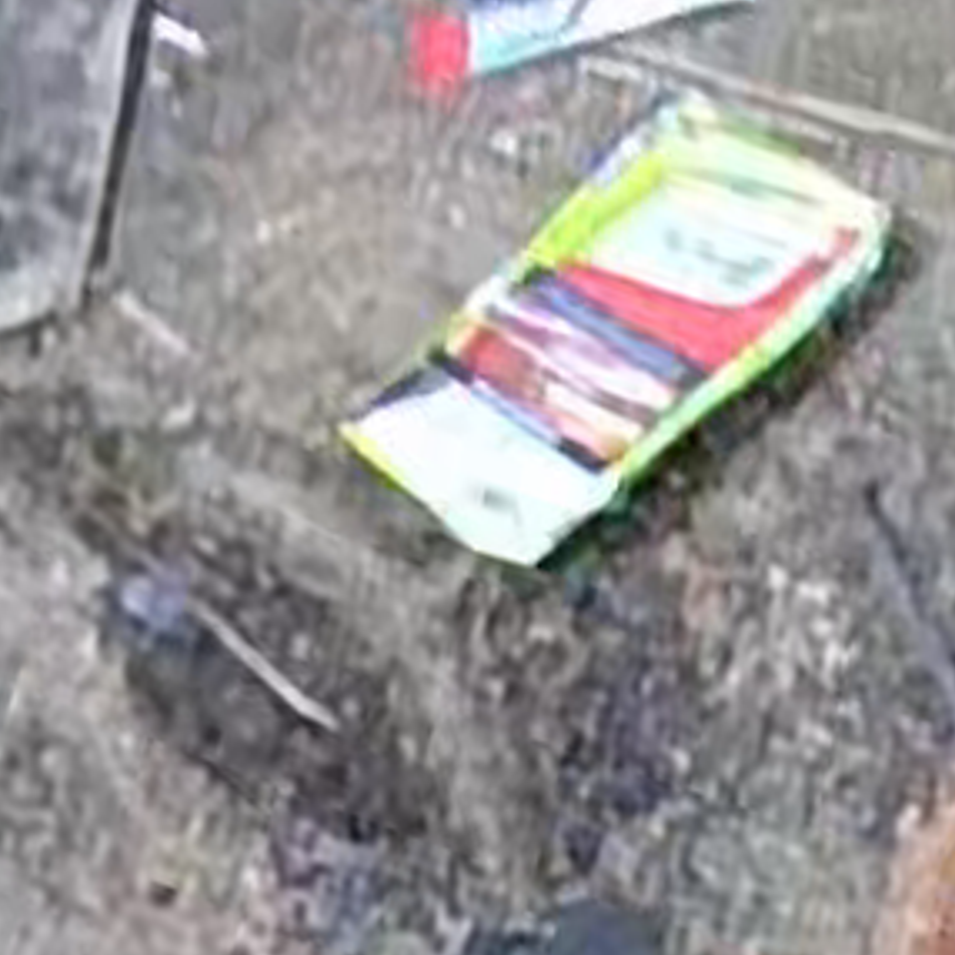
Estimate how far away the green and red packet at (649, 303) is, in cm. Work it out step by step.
Edges: (438, 521), (807, 156)
Physical size ≈ 10.6 cm
Size in pixels = √((807 − 438)² + (521 − 156)²) = 519 px
Focal length ≈ 2570 px
Depth = focal length × physical size / size in pixels = 2570 × 10.6 / 519 = 52.5 cm
